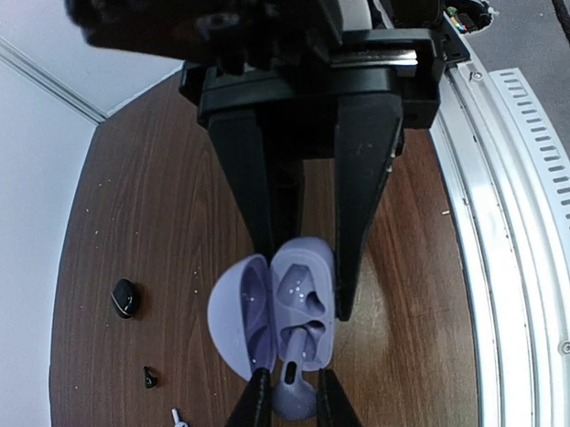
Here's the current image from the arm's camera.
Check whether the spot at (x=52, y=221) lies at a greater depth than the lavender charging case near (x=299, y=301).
yes
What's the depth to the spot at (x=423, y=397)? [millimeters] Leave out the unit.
195
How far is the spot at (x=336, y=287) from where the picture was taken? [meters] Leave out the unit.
0.103
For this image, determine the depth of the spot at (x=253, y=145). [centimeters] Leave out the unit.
10.1
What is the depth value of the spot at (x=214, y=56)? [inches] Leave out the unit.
2.3
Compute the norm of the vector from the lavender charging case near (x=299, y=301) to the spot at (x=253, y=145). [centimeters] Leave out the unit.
5.4
